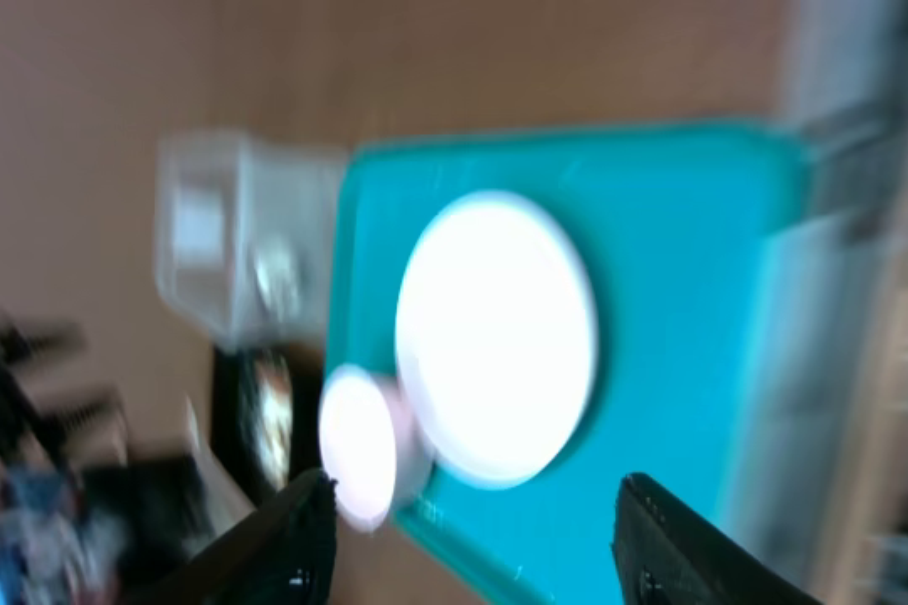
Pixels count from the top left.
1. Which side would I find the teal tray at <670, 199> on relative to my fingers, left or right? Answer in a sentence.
To bring the tool in line with the teal tray at <670, 199>, nudge it right.
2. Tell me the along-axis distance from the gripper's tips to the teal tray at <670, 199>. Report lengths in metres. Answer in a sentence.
Measured along the approach axis, the fingertips are short of the teal tray at <670, 199> by 0.203 metres.
